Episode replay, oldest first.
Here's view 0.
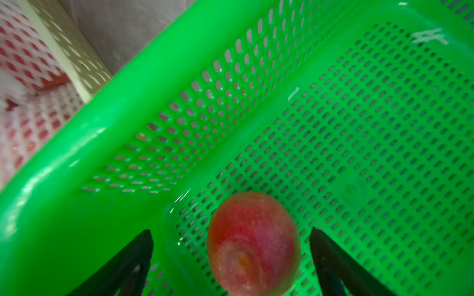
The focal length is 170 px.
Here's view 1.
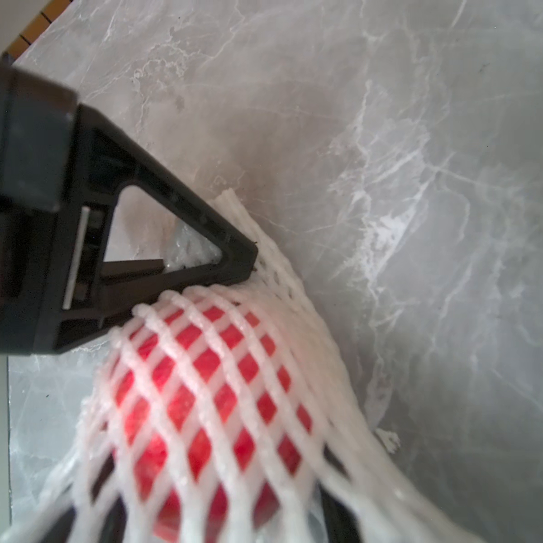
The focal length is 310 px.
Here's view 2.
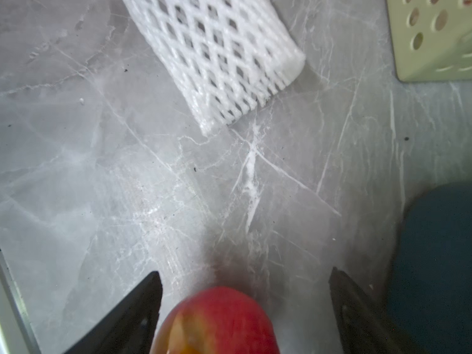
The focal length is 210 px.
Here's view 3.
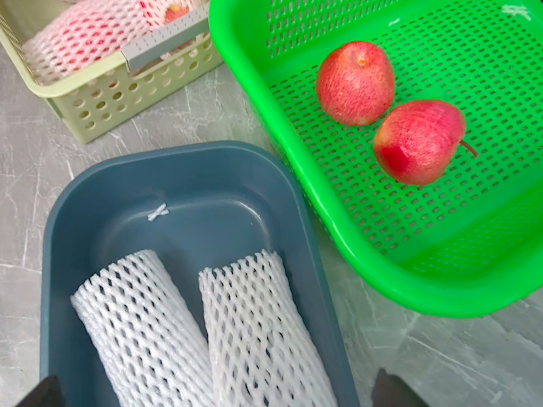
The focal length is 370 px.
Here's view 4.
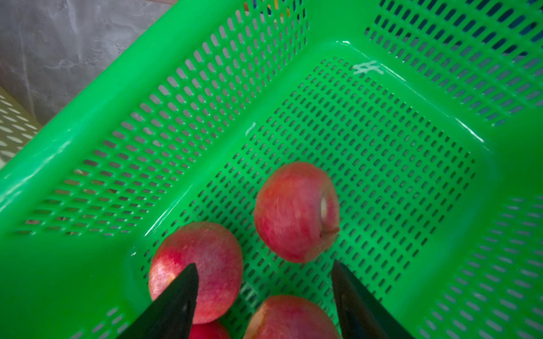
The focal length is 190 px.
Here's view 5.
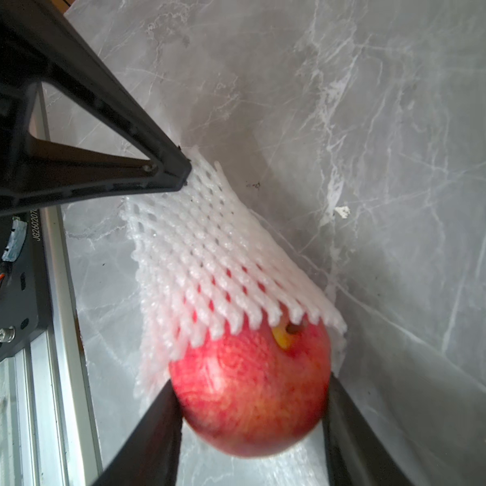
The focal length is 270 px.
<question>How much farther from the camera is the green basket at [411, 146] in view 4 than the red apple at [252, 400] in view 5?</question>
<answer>9.3 cm.</answer>
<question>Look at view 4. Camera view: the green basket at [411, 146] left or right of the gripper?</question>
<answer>Right.</answer>
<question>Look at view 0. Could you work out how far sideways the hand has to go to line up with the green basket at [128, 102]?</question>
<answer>4.8 cm to the left.</answer>
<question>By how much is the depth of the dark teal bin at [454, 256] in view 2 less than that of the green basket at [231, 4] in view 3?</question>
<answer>18.1 cm.</answer>
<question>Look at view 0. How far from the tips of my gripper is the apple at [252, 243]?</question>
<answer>Approx. 1.2 cm.</answer>
